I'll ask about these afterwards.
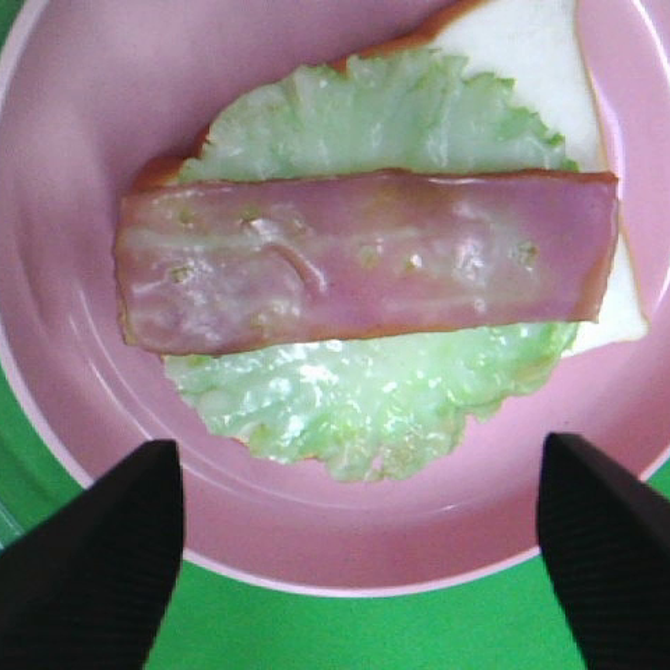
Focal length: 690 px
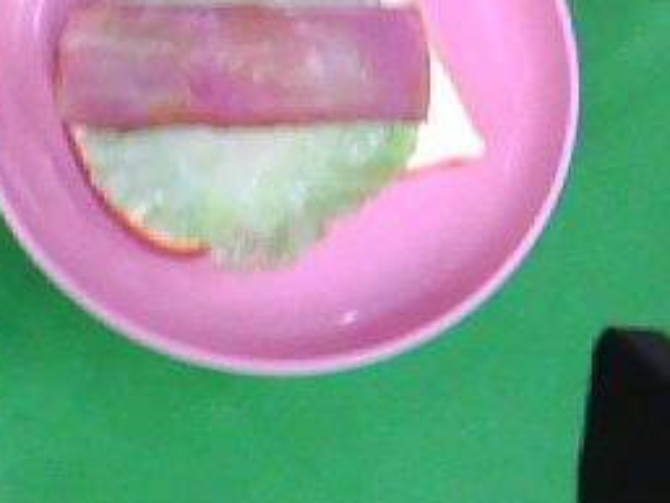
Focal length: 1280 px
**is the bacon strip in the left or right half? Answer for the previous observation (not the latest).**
Left.

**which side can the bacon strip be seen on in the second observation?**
Left.

